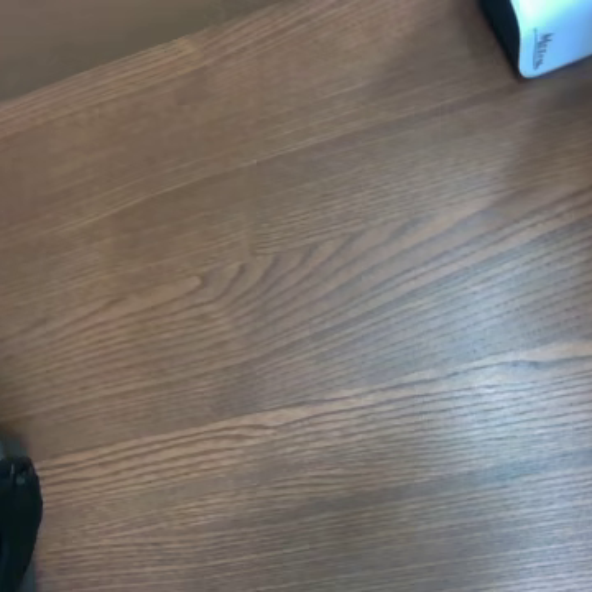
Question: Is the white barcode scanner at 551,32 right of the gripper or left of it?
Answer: right

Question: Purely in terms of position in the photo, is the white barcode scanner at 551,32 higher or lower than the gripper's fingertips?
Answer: higher

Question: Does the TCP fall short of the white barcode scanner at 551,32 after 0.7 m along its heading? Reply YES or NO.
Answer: NO

